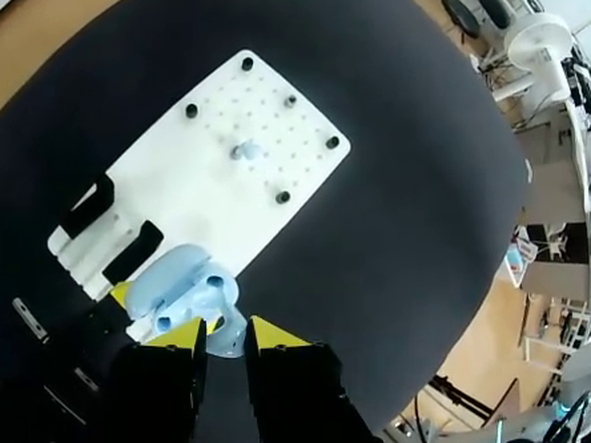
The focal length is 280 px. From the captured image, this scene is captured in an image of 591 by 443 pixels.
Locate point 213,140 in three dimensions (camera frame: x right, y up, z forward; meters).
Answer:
(-0.076, 0.078, 0.253)

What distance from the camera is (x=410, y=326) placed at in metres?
0.320

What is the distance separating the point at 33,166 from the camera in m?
0.196

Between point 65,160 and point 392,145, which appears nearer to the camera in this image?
point 65,160

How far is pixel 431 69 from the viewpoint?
14.06 inches

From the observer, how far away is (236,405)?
251 millimetres

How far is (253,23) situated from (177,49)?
0.098 m

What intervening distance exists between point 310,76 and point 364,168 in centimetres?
11.9

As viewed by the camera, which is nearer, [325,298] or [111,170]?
[111,170]

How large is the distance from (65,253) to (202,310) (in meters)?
0.187

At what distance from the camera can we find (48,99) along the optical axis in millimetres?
201

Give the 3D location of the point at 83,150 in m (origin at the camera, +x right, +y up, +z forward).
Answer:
(-0.207, 0.072, 0.216)

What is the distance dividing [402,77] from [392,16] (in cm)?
12.8

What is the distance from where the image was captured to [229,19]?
0.876ft

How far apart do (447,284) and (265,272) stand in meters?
0.255

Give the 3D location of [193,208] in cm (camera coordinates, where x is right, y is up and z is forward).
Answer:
(-9.2, 1.2, 24.4)

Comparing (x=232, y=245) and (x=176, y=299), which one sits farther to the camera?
(x=232, y=245)

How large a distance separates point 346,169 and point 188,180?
16.3 cm

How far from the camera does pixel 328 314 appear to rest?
0.286 m

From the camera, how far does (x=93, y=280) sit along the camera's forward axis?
21.2cm

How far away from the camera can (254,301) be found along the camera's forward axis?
262 millimetres
